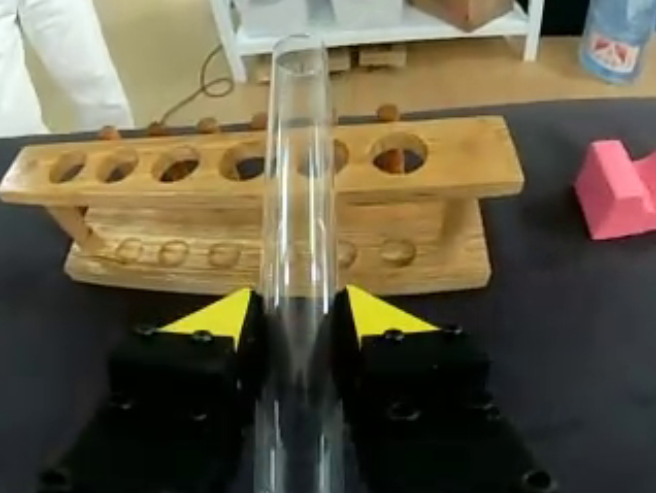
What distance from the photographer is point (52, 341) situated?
22.0 cm

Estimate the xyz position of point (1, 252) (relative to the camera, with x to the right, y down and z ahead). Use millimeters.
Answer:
(-238, 21, 259)

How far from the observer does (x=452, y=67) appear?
4.752 feet

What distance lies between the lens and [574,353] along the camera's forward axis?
187 mm

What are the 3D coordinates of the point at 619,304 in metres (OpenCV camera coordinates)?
(0.153, 0.041, 0.194)

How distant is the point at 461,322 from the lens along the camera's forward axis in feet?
0.678

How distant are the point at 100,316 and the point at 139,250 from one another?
0.047 metres

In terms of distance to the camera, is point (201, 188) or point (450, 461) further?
point (201, 188)

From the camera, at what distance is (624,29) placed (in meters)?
1.102

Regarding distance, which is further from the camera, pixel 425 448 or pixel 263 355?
pixel 263 355

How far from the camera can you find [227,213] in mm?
240

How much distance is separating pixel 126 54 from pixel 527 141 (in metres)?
2.166

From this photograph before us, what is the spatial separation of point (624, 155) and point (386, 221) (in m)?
0.140

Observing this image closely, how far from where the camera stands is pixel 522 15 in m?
1.339

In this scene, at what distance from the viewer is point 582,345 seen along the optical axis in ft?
0.618

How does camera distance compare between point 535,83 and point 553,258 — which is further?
point 535,83

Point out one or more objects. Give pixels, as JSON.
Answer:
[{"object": "tube", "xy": [300, 139]}, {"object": "rack", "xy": [176, 207]}, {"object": "pink block", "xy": [646, 186]}]

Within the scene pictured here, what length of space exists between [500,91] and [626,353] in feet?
4.550
